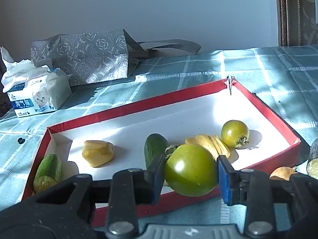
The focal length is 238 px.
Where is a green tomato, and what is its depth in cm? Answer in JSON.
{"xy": [190, 169], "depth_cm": 13.4}
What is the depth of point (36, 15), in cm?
79.4
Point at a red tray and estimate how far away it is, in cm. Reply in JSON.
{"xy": [266, 107], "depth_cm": 30.1}
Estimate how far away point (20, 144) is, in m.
0.354
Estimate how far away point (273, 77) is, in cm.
46.2
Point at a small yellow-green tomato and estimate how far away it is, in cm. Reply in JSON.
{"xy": [234, 133], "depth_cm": 27.5}
